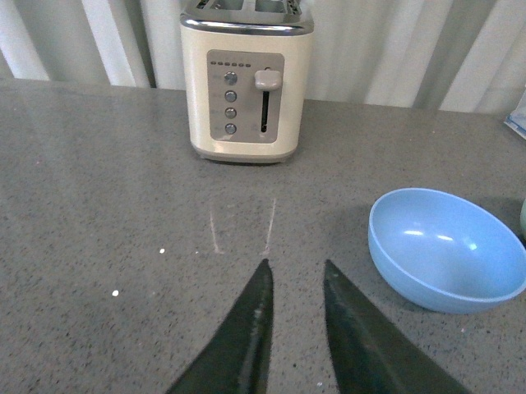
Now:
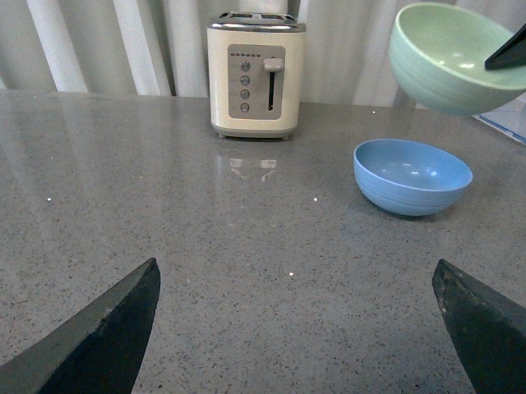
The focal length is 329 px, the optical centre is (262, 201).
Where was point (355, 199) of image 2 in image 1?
[367, 270]
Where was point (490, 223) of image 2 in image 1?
out of view
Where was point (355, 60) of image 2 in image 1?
[372, 52]
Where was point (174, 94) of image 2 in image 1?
[153, 85]
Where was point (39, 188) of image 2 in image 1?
out of view
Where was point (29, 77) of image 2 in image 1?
out of view
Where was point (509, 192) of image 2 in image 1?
out of view
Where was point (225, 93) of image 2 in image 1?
[206, 110]
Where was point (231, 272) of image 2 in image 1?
out of view
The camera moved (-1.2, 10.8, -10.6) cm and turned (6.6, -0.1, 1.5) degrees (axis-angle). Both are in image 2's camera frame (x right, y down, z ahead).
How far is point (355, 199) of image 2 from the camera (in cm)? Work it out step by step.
In image 1: (367, 270)
Lens distortion: small
Without the rotation = (367, 270) rotated by (-6.6, 0.1, -1.5) degrees = (373, 308)
Shift in y = 308 - 199 = 109 px
Pixels from centre = 308 - 201 = 107 px
Depth = (focal length * move down - pixels from centre * move ahead) / shift = (329 * 10.8 - 107 * (-10.6)) / 109 = (3553.2 - (-1134.2)) / 109 = 4687.4 / 109 = 43.0 cm
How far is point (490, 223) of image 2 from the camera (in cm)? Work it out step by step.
In image 1: out of view, so can't triangulate
Estimated depth ~ 39.4 cm
